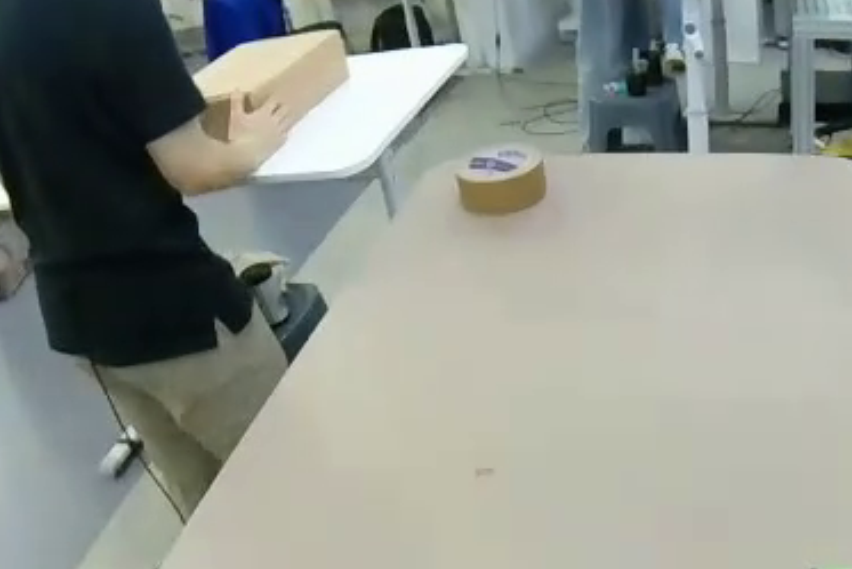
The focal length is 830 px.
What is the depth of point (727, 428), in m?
0.669
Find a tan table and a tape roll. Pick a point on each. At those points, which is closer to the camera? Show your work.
Tan table: at (556, 474), depth ≈ 64.0 cm
Tape roll: at (501, 174), depth ≈ 95.1 cm
Depths: 64.0 < 95.1
Closer to the camera: tan table
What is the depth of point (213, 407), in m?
1.116
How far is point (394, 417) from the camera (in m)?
0.701
